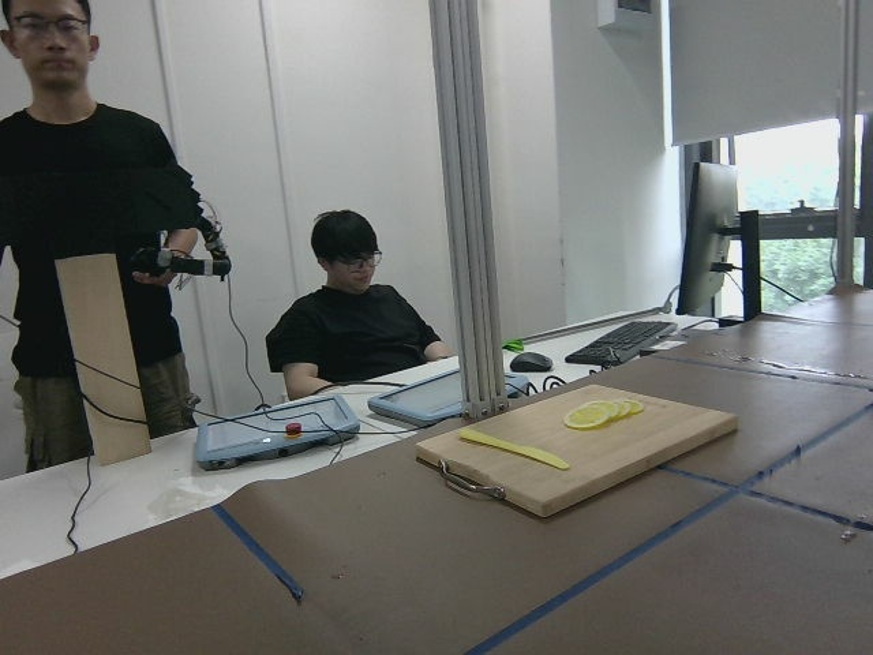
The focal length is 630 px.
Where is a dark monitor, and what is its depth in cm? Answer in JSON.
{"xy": [714, 183], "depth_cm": 139.5}
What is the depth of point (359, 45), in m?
2.864
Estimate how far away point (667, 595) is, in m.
0.482
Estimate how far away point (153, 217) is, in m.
1.222
